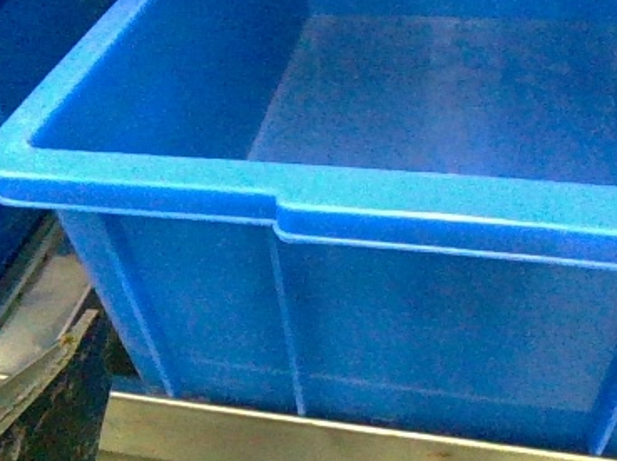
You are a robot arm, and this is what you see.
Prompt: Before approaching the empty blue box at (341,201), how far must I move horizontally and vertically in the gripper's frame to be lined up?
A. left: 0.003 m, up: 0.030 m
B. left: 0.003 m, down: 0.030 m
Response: B. left: 0.003 m, down: 0.030 m

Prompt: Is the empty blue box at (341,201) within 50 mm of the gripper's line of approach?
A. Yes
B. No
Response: A. Yes

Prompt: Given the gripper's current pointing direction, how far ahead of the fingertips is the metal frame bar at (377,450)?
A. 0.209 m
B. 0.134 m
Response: B. 0.134 m

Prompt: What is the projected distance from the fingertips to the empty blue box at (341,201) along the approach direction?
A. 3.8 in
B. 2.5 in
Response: A. 3.8 in

